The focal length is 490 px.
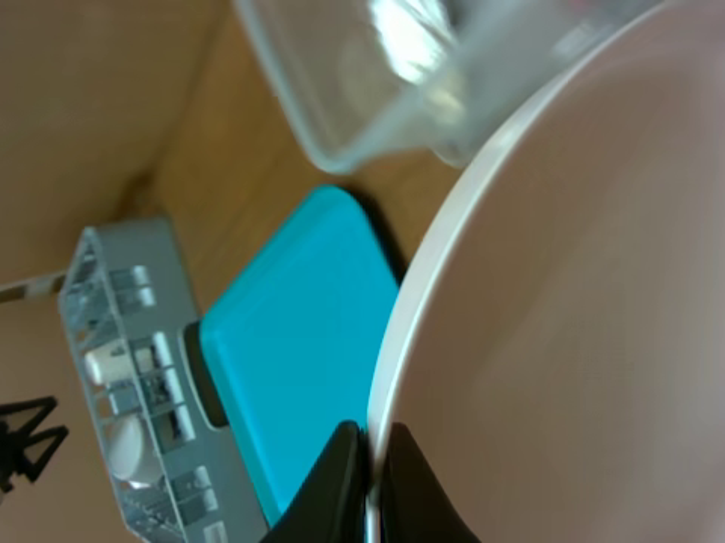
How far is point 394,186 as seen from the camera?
0.355 meters

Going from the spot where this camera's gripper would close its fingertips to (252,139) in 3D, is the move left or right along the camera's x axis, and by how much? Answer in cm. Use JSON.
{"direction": "left", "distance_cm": 11.3}

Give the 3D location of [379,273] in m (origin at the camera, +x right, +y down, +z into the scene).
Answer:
(0.014, 0.002, 0.382)

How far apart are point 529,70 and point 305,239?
0.879ft

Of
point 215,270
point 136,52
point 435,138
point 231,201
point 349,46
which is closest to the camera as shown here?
point 435,138

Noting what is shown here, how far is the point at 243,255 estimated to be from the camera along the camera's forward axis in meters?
0.568

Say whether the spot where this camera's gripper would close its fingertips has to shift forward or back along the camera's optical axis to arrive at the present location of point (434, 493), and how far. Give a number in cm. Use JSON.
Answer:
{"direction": "back", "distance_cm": 3.0}

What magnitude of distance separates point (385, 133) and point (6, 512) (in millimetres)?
1195

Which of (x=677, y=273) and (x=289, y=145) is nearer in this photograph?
(x=677, y=273)

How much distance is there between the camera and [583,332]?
125 mm

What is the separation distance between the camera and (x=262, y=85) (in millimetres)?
466

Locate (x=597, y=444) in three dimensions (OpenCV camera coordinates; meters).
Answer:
(0.065, 0.048, 0.134)

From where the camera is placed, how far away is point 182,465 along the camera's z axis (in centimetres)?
64.5

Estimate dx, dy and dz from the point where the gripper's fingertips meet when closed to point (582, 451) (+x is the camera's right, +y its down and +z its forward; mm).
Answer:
(58, 14, 36)

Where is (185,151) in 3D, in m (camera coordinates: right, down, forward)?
(-0.232, -0.157, 0.641)

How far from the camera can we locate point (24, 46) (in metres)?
0.430

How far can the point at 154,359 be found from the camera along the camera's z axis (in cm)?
66.2

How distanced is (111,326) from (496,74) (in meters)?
0.742

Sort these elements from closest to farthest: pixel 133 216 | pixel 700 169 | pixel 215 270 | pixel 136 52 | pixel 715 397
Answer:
pixel 700 169, pixel 715 397, pixel 136 52, pixel 215 270, pixel 133 216

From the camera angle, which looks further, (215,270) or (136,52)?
(215,270)

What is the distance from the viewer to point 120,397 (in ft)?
2.650

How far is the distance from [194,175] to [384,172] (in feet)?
1.194

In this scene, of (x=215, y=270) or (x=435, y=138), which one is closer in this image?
(x=435, y=138)

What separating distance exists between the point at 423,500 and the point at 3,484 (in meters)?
0.773

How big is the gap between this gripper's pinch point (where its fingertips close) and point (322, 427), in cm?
42.9

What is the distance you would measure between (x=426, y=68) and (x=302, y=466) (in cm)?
45.1

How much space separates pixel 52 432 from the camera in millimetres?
714
